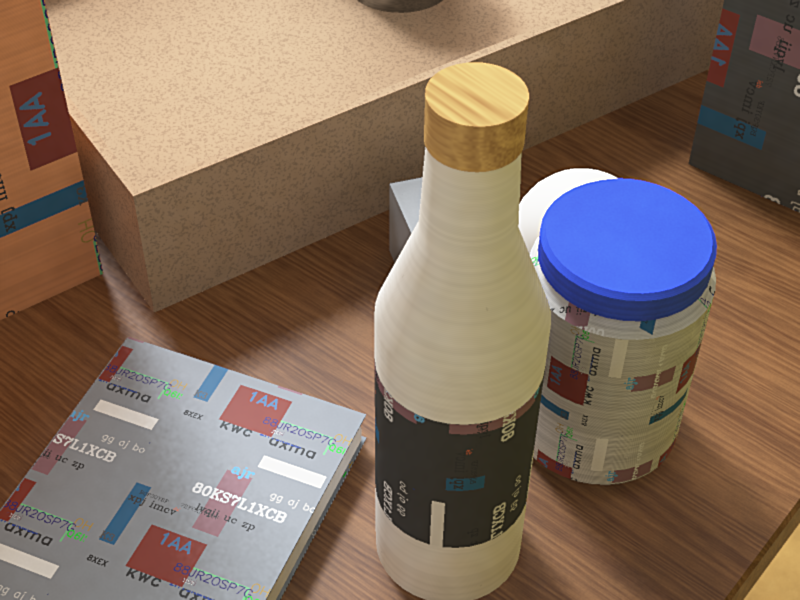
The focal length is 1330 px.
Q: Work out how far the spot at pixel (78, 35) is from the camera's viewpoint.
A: ~789 millimeters
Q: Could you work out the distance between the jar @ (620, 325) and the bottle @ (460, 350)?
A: ~96 millimeters
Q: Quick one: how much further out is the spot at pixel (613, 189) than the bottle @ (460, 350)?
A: ~99 millimeters
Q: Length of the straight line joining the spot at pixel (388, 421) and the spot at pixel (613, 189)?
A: ~136 millimeters
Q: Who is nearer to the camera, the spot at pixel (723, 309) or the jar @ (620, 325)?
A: the jar @ (620, 325)
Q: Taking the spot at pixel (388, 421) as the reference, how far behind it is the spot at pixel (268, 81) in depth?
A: ~291 millimeters
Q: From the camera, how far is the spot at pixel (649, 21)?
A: ~717 millimeters
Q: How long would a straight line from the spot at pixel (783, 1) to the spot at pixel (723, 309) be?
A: ~147 millimeters
